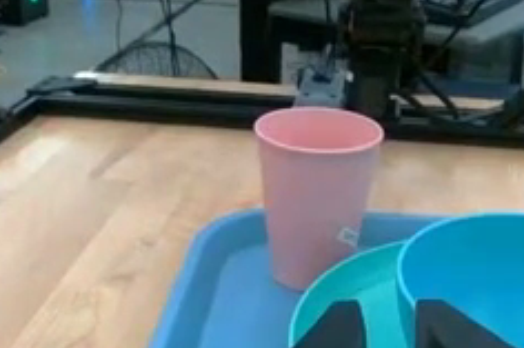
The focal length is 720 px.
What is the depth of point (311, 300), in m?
0.41
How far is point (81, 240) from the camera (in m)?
0.54
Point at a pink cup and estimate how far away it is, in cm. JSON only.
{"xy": [336, 160], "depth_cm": 42.3}
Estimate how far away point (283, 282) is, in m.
0.49
